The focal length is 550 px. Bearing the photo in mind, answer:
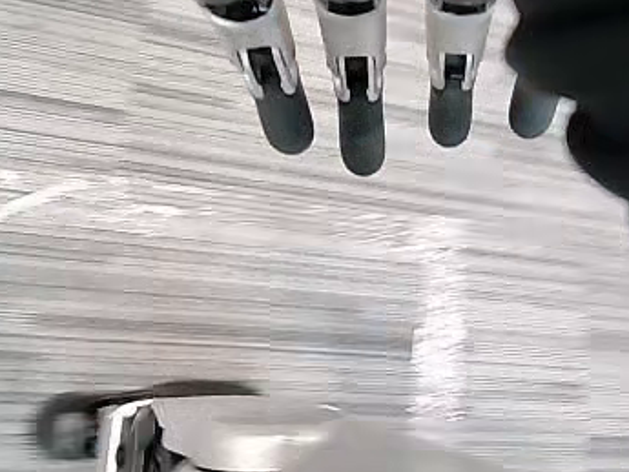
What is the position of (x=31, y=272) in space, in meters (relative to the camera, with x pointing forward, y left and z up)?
(0.517, 0.238, -0.031)

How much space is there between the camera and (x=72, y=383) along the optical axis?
0.510 metres

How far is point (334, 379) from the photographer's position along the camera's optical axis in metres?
0.525

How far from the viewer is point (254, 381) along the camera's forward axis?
51.7 centimetres

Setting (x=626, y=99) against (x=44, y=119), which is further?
(x=44, y=119)

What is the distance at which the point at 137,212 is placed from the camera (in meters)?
0.529

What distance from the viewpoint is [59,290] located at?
1.697ft

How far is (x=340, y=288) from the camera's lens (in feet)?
1.766

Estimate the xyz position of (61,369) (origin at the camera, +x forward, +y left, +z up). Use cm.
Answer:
(51.0, 21.2, -11.3)

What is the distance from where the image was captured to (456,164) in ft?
1.880

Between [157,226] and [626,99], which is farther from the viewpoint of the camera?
[157,226]

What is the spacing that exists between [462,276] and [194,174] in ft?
0.932

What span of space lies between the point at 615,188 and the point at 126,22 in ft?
1.892

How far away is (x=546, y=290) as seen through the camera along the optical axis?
0.568 metres

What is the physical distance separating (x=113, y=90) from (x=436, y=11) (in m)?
0.471

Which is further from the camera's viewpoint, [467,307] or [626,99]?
[467,307]

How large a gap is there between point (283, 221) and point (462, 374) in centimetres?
23.8

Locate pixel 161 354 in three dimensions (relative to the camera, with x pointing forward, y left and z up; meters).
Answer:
(0.516, 0.133, -0.105)

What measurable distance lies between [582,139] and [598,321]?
1.975 ft

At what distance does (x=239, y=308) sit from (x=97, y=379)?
13.1 cm

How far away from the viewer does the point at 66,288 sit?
0.518 metres
